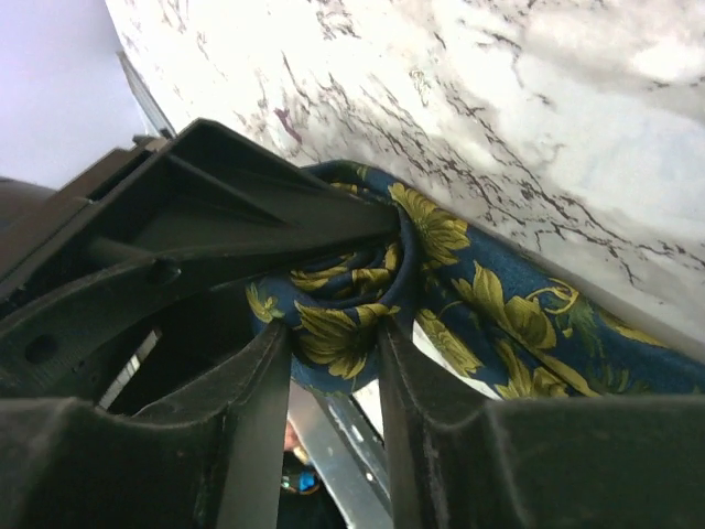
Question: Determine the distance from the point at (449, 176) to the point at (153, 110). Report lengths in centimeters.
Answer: 62.4cm

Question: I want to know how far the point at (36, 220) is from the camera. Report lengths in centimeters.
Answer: 12.4cm

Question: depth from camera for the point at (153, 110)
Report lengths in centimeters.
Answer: 62.4cm

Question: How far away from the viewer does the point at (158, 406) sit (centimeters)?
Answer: 7.6cm

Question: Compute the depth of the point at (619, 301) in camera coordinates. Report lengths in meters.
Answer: 0.098m

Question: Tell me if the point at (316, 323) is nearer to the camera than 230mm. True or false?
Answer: true

